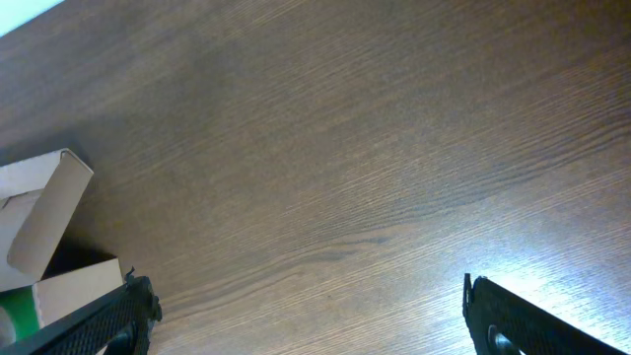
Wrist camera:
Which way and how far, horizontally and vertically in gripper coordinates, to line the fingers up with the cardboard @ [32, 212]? 25.9cm left, 8.0cm down
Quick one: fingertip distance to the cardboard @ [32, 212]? 32.4cm
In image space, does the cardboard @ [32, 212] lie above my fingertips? yes
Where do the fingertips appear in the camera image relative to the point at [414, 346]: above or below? above
